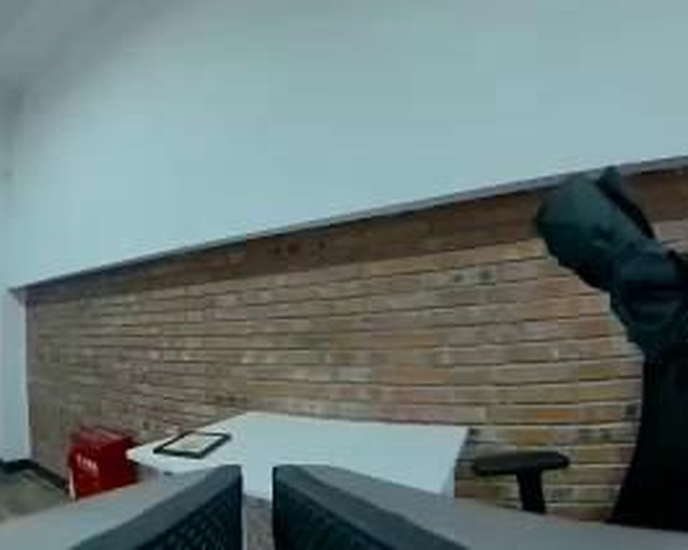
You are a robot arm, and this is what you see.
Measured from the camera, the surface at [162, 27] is 1680 millimetres away.
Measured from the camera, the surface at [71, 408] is 1894 millimetres away.
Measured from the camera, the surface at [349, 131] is 1249 millimetres away.
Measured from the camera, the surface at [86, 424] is 1822 millimetres away.
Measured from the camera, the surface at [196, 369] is 1552 millimetres away.
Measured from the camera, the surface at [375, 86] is 1231 millimetres away.
